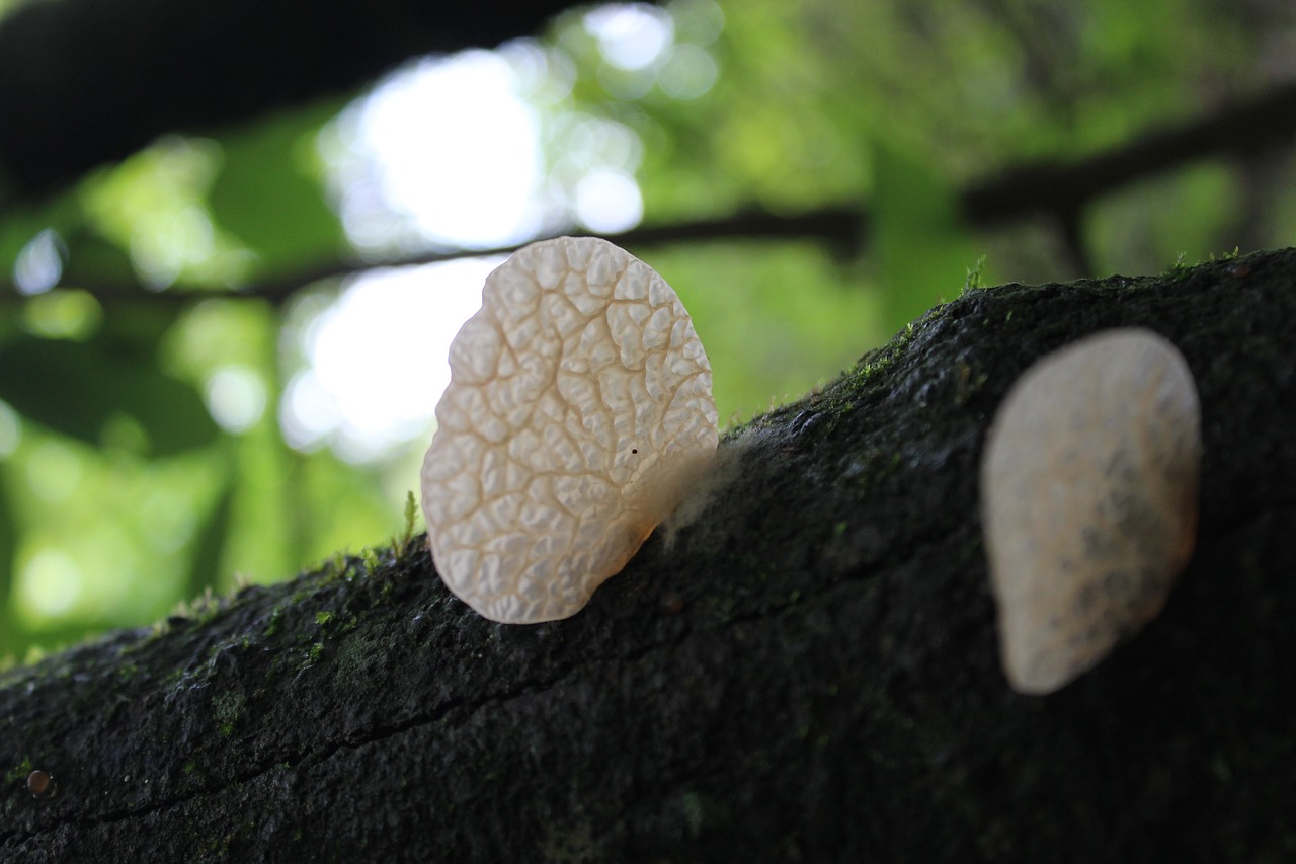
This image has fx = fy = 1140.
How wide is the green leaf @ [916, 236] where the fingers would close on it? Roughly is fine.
roughly 48 millimeters
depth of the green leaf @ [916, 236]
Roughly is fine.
roughly 574 millimeters
